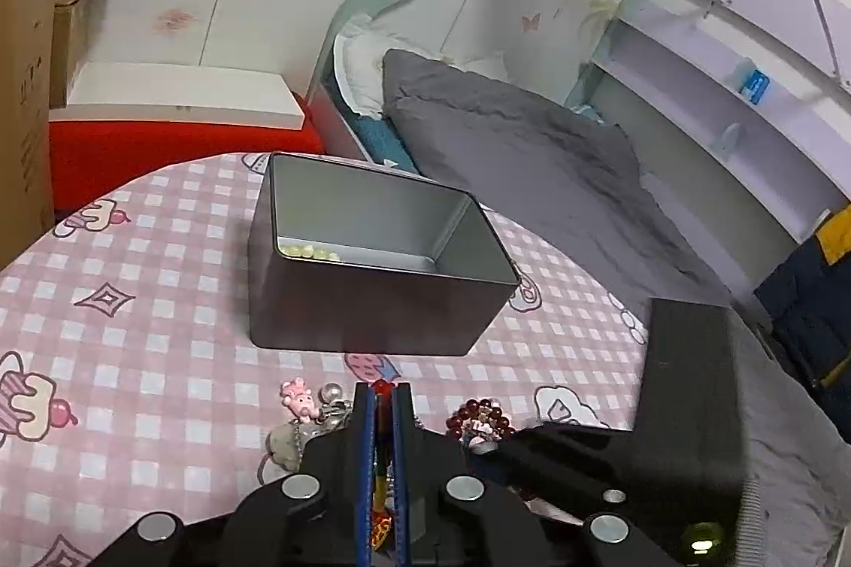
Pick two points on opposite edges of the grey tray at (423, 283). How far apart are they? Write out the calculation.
Actual span ≈ 11.5 cm
Opposite edges: (379, 352), (387, 171)
Span in the image = √((387 − 379)² + (352 − 171)²) = 181 px
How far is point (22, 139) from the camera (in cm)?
58.4
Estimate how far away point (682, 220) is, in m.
1.48
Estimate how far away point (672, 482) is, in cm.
7.1
